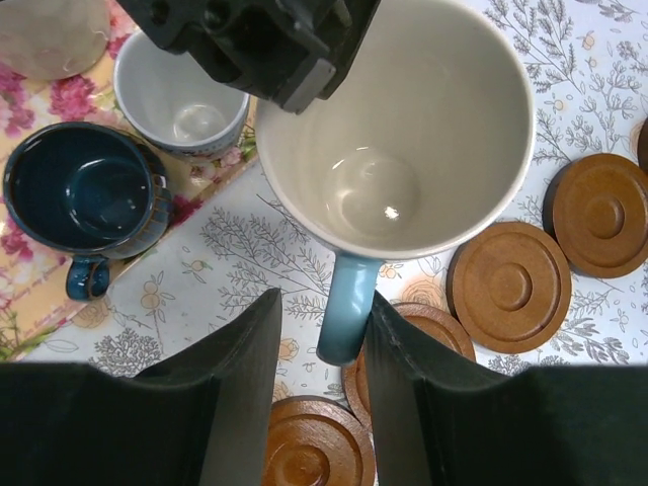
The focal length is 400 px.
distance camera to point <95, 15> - 25.3 cm
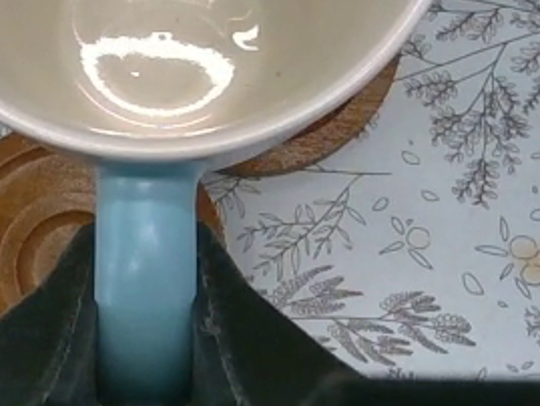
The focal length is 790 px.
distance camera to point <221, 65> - 16.0 cm
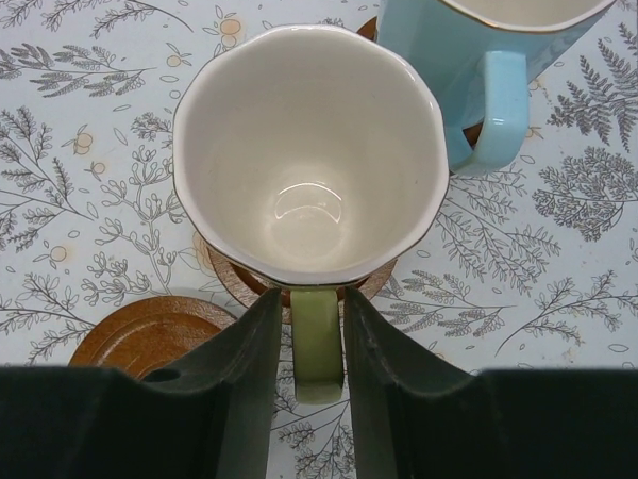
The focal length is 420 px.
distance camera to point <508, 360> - 23.3 cm
